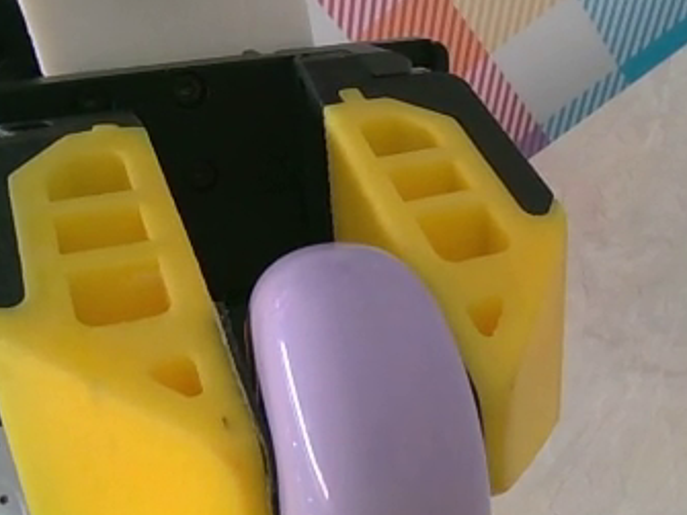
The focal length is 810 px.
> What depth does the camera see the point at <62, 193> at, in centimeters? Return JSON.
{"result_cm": 11.0}
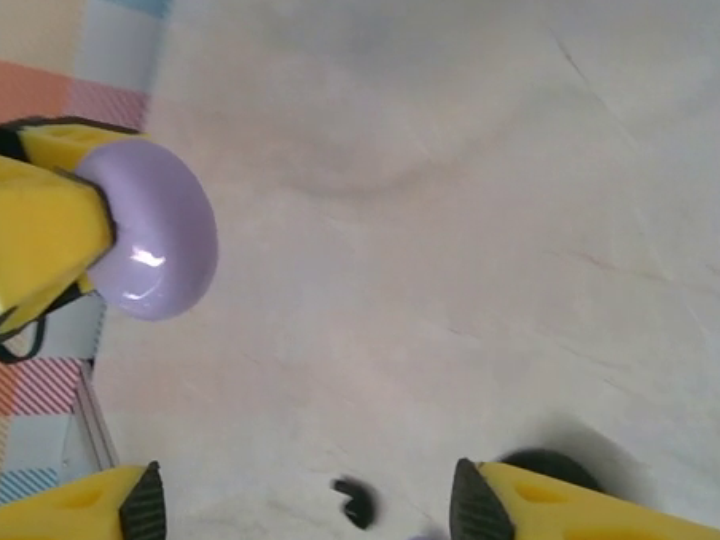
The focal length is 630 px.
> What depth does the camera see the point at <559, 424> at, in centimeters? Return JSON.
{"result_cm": 22.7}
